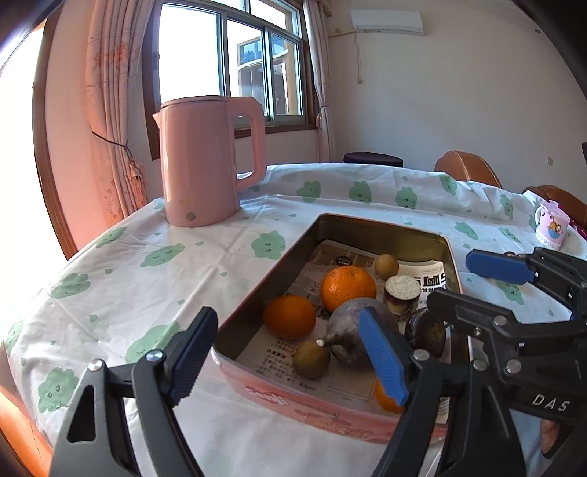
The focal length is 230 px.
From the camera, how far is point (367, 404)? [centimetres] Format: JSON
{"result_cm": 11.3}
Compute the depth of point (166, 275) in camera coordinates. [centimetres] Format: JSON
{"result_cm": 24.2}
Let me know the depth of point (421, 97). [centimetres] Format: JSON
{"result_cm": 163.3}
